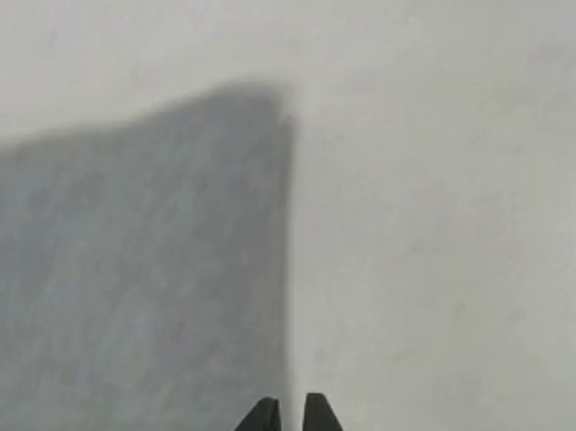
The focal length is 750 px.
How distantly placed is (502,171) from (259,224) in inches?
3.60

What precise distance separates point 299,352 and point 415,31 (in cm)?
12.1

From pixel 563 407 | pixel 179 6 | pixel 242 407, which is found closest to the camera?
pixel 563 407

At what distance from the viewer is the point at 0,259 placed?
342mm

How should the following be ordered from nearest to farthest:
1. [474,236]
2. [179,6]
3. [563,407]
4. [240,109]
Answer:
1. [563,407]
2. [474,236]
3. [240,109]
4. [179,6]

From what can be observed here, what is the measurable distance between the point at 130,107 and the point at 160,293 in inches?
3.29

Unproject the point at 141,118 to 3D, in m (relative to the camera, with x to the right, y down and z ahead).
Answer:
(-0.061, -0.040, 0.323)

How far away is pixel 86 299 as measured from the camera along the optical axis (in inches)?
12.33

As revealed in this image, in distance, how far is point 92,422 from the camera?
0.988 feet

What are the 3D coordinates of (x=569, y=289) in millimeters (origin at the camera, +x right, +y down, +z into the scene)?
(88, 23, 228)

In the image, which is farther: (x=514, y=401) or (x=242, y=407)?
(x=242, y=407)

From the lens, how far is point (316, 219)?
0.902 ft

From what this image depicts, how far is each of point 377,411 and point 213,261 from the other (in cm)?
8.7

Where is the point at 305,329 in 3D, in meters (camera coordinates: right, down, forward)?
(0.006, 0.041, 0.268)

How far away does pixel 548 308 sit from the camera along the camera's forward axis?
0.755 feet

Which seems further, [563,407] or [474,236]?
[474,236]

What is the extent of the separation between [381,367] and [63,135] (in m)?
0.182

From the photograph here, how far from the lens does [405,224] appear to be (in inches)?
10.17

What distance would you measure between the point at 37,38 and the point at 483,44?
211 mm

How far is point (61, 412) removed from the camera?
1.016 ft

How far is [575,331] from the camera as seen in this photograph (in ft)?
0.738

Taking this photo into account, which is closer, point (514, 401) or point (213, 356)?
point (514, 401)

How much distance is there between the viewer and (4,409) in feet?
1.068
